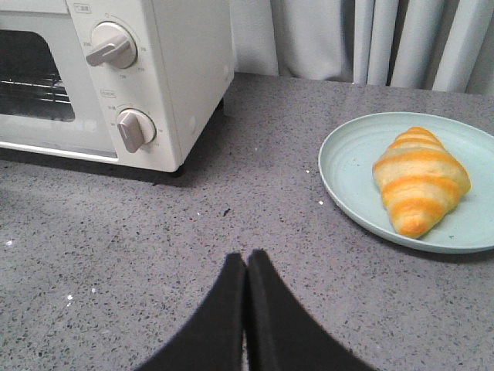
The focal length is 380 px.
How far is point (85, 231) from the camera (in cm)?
36.1
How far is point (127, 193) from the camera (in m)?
0.400
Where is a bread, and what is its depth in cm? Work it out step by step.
Position in the image: (422, 182)
Edges: (386, 151), (444, 215)
Span in the image = sqrt((444 - 386)^2 + (215 - 151)^2) = 86 px
Actual span: about 8.1 cm
Distance from the camera = focal length * actual span / span in the image = 380 * 8.1 / 86 = 35.8 cm
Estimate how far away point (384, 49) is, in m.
0.538
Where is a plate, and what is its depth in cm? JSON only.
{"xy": [349, 152], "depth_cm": 43.6}
